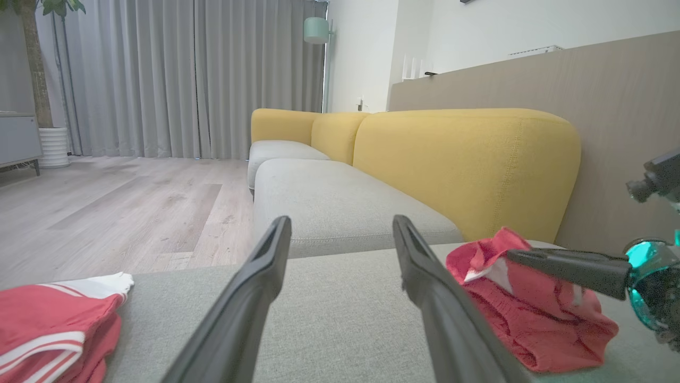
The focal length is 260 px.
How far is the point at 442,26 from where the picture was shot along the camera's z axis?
1699 mm

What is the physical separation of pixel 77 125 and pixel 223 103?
1590mm

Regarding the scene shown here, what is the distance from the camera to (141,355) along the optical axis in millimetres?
222

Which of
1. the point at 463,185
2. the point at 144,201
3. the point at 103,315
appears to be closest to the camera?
the point at 103,315

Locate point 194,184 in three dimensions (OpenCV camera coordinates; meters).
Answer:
(-1.196, -0.154, 2.118)

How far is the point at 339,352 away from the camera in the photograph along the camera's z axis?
0.242m

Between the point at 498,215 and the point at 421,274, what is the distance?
0.763 m

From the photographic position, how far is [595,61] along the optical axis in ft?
2.381

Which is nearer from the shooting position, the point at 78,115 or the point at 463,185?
the point at 463,185

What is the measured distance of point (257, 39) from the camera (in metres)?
3.099

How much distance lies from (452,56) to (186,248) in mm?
1862

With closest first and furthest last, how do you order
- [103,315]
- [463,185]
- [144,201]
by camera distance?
[103,315] < [463,185] < [144,201]

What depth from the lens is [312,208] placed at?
0.710 metres

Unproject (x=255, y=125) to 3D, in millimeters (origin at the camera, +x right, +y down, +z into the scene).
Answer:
(-863, -805, 2662)

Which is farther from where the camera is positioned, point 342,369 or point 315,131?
point 315,131

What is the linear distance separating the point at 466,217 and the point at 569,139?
0.351m

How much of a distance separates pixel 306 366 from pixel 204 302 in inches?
5.87

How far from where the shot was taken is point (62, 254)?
3.283 feet

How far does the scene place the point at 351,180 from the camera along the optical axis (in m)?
1.074

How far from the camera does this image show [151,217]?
4.642 ft

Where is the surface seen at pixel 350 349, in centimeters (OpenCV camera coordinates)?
(1.0, 13.9, 24.6)

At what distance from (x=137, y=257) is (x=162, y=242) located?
140 mm
